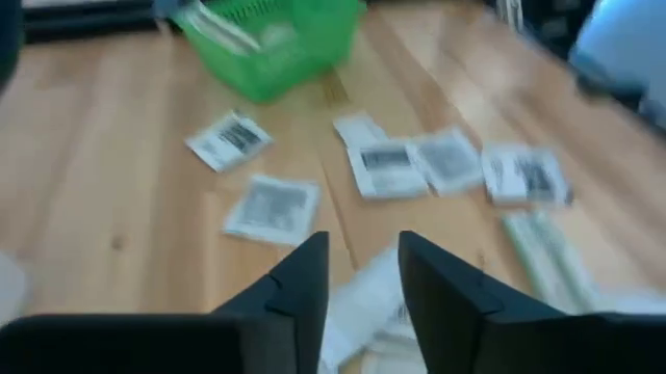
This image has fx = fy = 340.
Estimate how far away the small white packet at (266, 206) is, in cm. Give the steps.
True size: about 5.6 cm
Endpoints: (239, 201), (314, 216)
Size in the image = sqrt((314 - 239)^2 + (216 - 201)^2) = 76 px
Depth = focal length * true size / size in the image = 340 * 5.6 / 76 = 25.1 cm
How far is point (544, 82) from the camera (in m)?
0.340
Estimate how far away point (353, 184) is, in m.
0.254
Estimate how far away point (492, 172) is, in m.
0.258
